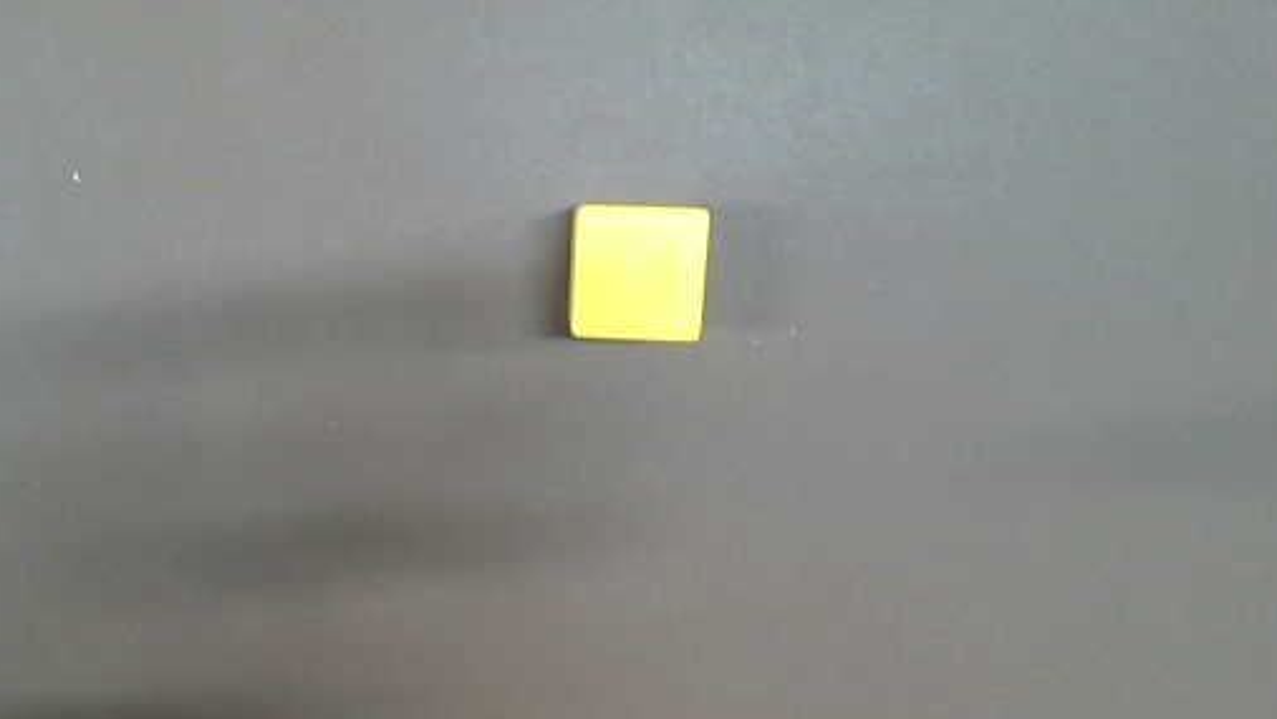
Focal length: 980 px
Q1. What's the distance to the small yellow block @ (637, 253) from the camera position?
a) 38 cm
b) 58 cm
c) 89 cm
d) 135 cm
A1. a)

Q2. What width must the gripper clear to close on the small yellow block @ (637, 253), in cm?
A2. 5 cm.

